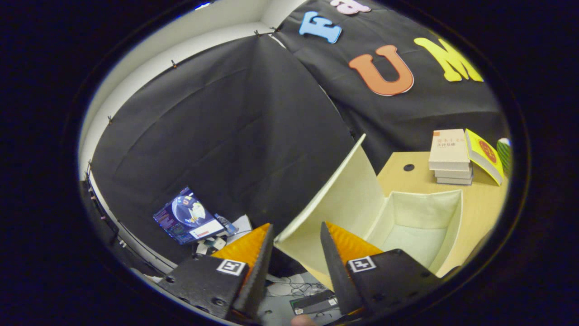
What's the spatial distance between the laptop seen at <187, 217> and point <301, 100> in cm? Don't use digits.
Answer:
One hundred seven centimetres.
Verify: the laptop seen at <187, 217> has smaller depth from the camera than point <211, 178>.
Answer:
Yes.
Compute the depth of point <399, 200> in camera coordinates. I need it in cm. Don't use digits.
Answer:
Thirty-one centimetres.
ok so point <401, 118> and point <249, 92>, which one is further away from the camera in this shot
Answer:
Point <249, 92>.
